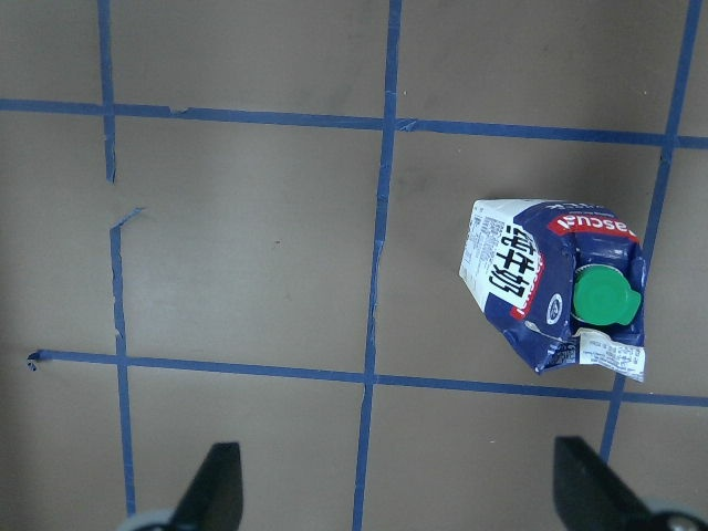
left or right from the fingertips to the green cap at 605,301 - right
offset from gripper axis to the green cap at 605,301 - right 11.9 cm, then up 2.6 cm
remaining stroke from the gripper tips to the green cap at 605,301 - 11.4 cm
